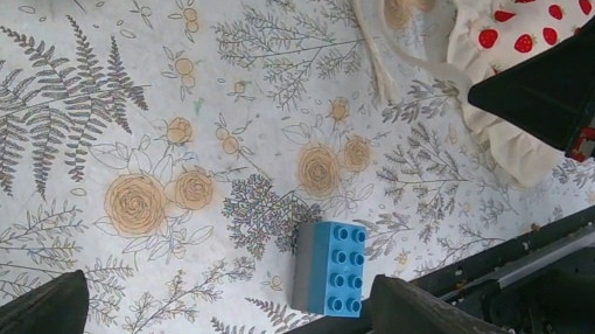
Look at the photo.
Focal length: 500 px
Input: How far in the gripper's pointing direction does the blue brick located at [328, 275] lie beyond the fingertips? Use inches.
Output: 4.4 in along the approach axis.
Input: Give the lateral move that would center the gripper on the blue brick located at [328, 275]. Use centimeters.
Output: It comes to 6.4 cm right.
